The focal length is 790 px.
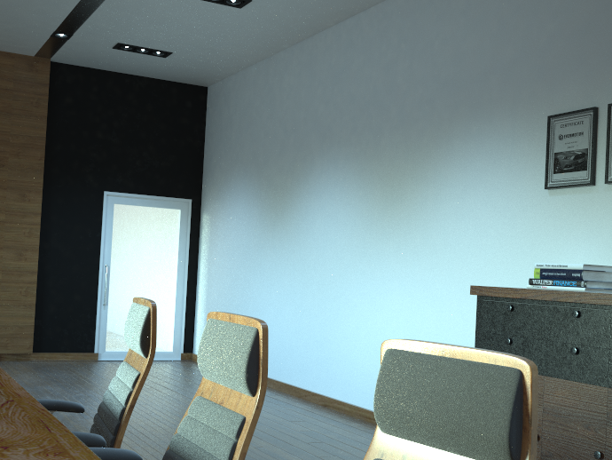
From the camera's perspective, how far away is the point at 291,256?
8.27 m

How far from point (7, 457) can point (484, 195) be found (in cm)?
457

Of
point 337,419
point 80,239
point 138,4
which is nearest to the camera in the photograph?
point 337,419

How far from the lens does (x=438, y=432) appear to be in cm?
156

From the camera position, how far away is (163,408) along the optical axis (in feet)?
22.4

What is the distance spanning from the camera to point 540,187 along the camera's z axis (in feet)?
17.5

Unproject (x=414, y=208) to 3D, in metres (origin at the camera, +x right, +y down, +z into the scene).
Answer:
(0.89, -0.18, 6.50)

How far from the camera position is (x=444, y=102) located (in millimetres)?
6267

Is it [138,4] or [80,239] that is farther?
[80,239]

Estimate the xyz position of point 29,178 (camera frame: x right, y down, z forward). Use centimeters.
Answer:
(-336, -63, 940)

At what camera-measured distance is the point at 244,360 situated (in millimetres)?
2092

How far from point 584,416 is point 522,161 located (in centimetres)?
207

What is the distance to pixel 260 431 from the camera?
6114mm

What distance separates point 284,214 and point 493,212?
3.20 meters

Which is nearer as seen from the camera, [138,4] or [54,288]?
[138,4]

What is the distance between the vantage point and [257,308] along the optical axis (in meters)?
8.88

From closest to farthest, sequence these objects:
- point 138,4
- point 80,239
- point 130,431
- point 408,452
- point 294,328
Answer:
point 408,452 < point 130,431 < point 138,4 < point 294,328 < point 80,239

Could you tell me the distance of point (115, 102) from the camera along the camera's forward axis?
10.1 meters

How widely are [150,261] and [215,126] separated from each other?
1.98 m

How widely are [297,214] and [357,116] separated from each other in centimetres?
137

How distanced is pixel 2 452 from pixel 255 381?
0.66 metres

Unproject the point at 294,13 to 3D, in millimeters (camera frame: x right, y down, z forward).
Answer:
(-110, -2057, 7544)

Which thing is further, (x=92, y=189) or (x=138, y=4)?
(x=92, y=189)
